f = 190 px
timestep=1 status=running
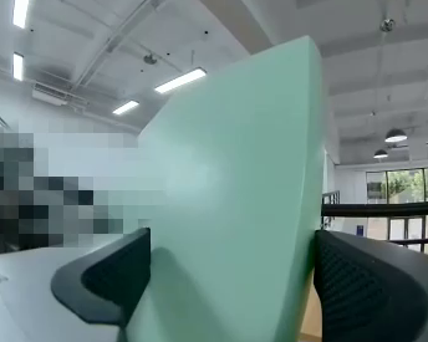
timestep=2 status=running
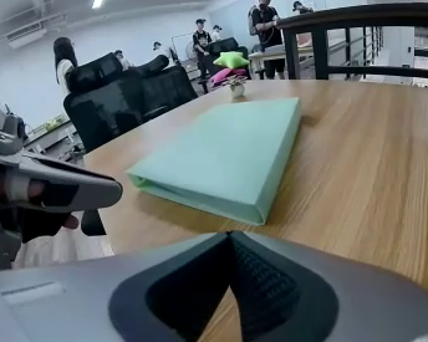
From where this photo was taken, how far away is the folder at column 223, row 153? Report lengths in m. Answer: 0.29
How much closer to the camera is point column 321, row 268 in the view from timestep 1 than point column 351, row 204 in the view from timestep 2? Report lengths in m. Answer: 0.12
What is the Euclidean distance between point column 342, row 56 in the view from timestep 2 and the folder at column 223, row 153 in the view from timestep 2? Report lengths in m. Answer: 1.97
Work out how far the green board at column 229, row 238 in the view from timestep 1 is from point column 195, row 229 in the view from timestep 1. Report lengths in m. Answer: 0.02
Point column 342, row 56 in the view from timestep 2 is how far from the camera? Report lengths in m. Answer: 1.36
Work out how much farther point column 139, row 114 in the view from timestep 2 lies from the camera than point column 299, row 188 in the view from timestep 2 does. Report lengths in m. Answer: 0.85
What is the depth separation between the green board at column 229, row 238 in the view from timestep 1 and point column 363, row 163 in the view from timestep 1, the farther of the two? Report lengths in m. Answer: 5.78
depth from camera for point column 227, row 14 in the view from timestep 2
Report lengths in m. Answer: 4.85
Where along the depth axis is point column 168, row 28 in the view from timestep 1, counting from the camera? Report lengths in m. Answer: 2.56
